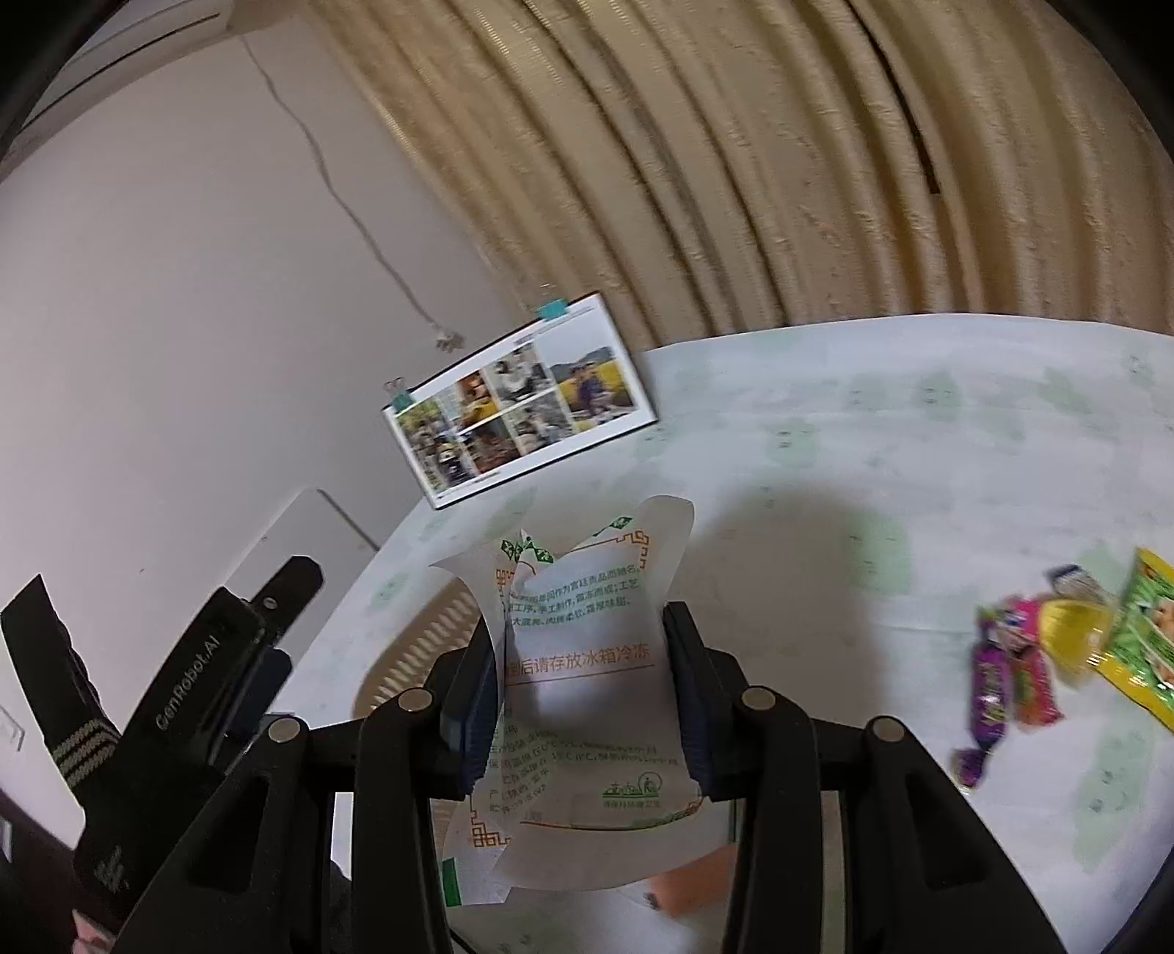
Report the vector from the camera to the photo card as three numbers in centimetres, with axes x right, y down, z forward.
(-7.4, -9.1, 46.7)
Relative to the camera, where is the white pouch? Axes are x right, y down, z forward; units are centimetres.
(0.1, 4.0, 10.5)
